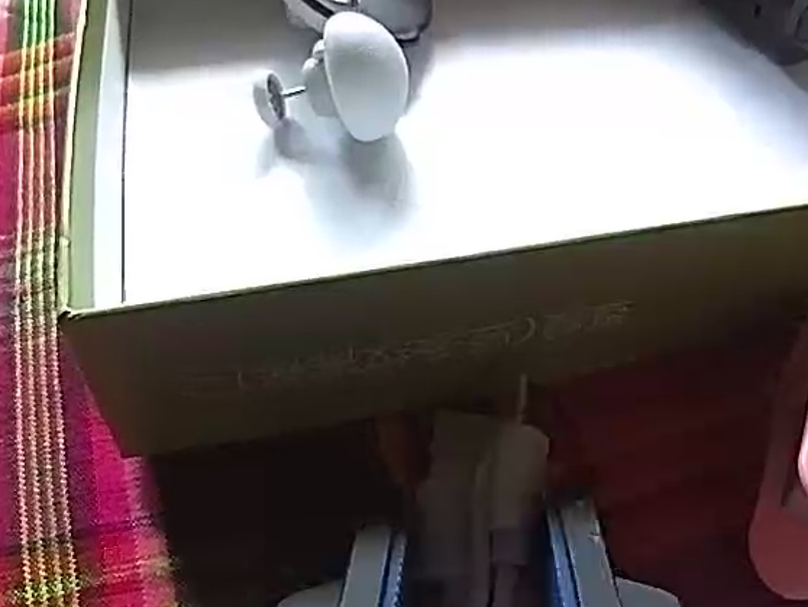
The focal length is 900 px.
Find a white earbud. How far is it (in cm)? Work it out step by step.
Pixel: (355, 78)
Endpoints: (309, 58), (383, 137)
Size in the image = √((383 - 309)² + (137 - 58)²) = 108 px
Physical size ≈ 2.1 cm
Depth = focal length · physical size / size in the image = 900 · 2.1 / 108 = 17.5 cm
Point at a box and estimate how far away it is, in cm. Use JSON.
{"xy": [597, 177], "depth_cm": 17.9}
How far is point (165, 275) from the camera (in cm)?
15.3
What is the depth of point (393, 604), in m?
0.092
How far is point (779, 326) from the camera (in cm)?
15.4
